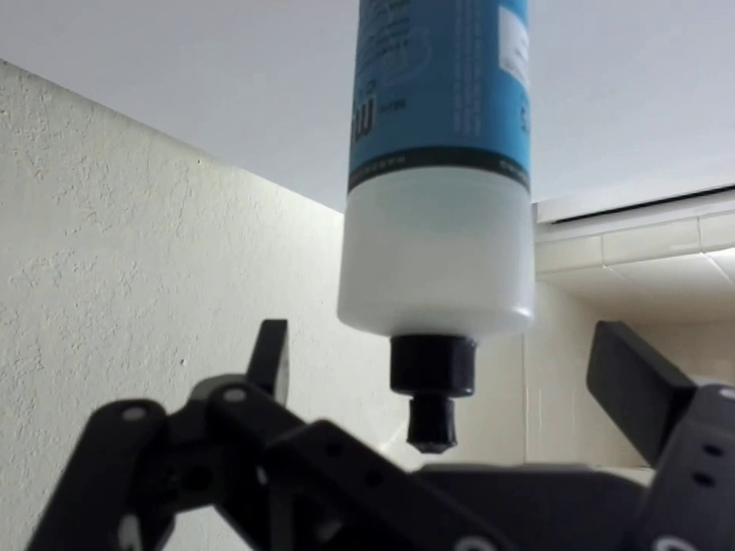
(1) Let me know the depth of the blue label at 441,83.
Solution: Maybe 175 millimeters.
(2) In this picture, how far from the camera is the black cap at 432,368?
Solution: 169 millimeters from the camera.
(3) Looking from the camera, how much further away is pixel 317,272 than pixel 285,158?
Solution: Something like 255 millimeters.
(4) How far does pixel 401,423 lie from the point of view of this shot?
Solution: The camera is 798 millimeters from pixel 401,423.
(5) how far pixel 401,423 from the black cap at 432,368
Solution: Roughly 655 millimeters.
